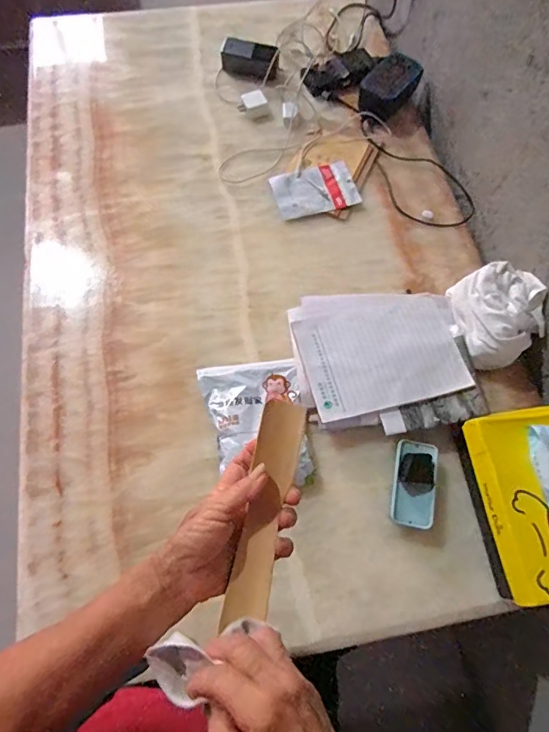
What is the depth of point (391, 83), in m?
0.99
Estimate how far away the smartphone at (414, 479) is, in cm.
71.5
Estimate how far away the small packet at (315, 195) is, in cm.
95.7
